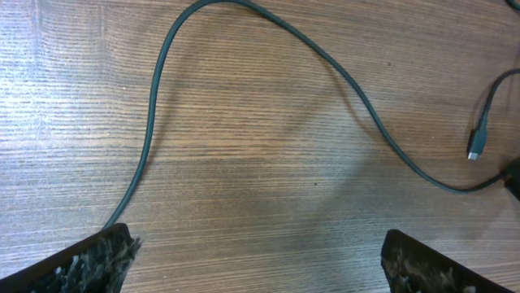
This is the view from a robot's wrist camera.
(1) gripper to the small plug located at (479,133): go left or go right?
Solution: Right.
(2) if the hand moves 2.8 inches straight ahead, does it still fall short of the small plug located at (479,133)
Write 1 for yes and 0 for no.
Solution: 1
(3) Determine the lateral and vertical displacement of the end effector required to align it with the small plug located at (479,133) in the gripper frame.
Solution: Right by 8.6 inches, down by 1.2 inches.
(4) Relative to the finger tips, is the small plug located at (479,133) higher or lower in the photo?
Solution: Higher.
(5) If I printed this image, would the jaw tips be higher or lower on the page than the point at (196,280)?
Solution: Higher.
